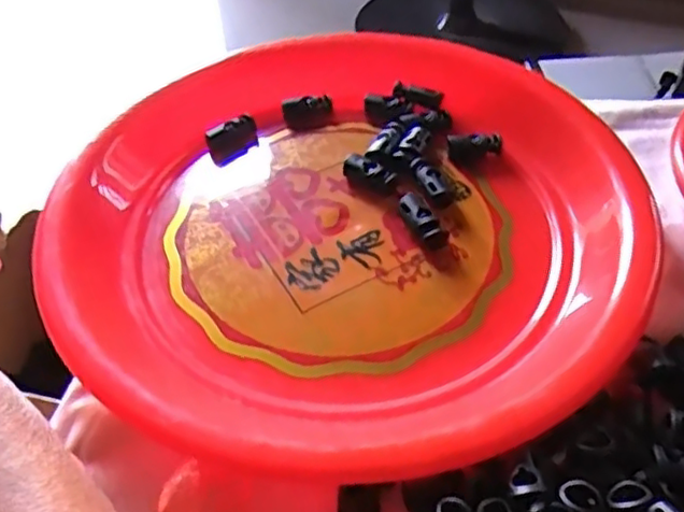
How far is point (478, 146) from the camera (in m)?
0.351
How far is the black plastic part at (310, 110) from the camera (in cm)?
38.2
